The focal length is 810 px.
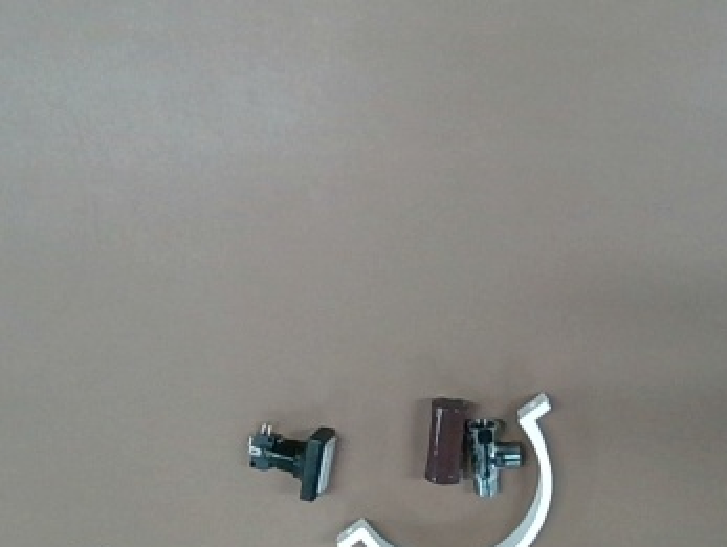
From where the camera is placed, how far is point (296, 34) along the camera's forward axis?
0.605 metres

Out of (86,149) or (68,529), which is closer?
(86,149)

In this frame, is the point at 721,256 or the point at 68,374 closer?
the point at 721,256

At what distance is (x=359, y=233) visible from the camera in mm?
620

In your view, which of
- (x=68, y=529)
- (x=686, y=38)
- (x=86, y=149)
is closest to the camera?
(x=686, y=38)

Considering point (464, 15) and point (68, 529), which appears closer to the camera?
point (464, 15)

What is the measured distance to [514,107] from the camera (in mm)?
598

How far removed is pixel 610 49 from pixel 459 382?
0.273 metres

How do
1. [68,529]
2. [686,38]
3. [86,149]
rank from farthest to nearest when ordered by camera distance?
1. [68,529]
2. [86,149]
3. [686,38]

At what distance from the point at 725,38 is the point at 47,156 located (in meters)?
0.513

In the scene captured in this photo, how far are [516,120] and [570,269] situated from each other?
119mm

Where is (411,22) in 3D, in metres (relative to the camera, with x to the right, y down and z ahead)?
(0.036, -0.184, 0.597)

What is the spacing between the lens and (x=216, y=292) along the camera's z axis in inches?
24.98

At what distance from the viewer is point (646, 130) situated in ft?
1.941

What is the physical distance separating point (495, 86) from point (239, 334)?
0.270 meters

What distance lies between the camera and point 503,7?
59.0cm

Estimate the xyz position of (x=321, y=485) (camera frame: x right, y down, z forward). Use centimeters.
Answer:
(-3.2, 16.4, 62.8)

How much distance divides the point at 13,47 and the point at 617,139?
1.494 ft

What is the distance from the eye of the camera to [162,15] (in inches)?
24.09

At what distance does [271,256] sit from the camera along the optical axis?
24.70 inches

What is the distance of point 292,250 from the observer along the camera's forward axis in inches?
24.63

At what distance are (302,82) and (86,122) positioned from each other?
0.547 ft

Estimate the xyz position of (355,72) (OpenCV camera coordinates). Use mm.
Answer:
(-6, -148, 605)
